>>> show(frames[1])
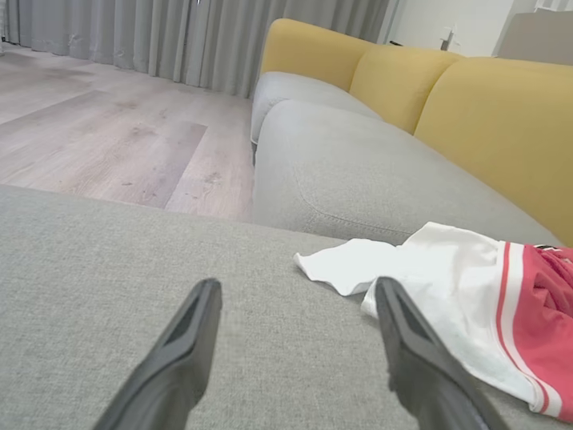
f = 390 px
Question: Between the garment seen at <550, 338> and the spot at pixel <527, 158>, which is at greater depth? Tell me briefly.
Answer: Farther: the spot at pixel <527, 158>

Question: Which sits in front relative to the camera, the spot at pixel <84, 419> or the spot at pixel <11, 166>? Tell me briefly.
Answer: Looks like the spot at pixel <84, 419>.

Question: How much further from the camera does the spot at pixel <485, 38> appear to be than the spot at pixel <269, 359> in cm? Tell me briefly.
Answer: Around 161.1cm deeper.

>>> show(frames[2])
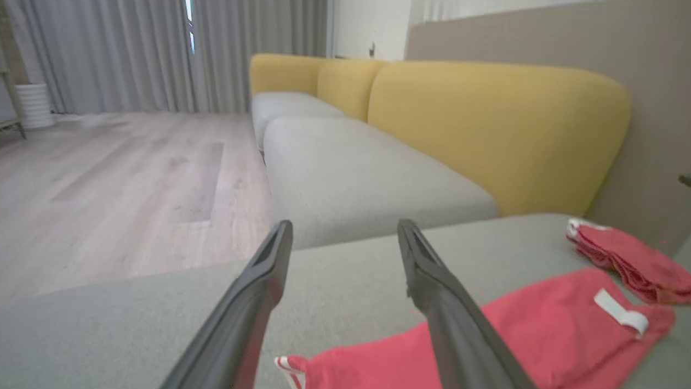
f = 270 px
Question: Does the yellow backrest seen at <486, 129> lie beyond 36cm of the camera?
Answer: yes

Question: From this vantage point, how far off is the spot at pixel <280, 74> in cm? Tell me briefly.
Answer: Around 251.2cm.

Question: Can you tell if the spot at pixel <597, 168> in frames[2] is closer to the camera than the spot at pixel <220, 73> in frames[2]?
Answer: yes

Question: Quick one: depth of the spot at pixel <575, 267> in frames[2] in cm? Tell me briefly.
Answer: I'd estimate 39.8cm.

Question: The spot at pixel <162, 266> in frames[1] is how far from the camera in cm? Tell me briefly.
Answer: About 27.7cm from the camera.

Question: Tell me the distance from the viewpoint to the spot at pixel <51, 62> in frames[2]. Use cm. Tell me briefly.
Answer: Its depth is about 251.7cm.

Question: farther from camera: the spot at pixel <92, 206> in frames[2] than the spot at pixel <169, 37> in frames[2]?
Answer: no

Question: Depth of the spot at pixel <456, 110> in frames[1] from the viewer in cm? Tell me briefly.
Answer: Roughly 135.3cm.

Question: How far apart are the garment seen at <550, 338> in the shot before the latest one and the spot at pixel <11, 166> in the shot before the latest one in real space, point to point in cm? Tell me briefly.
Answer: Estimated: 145.2cm.

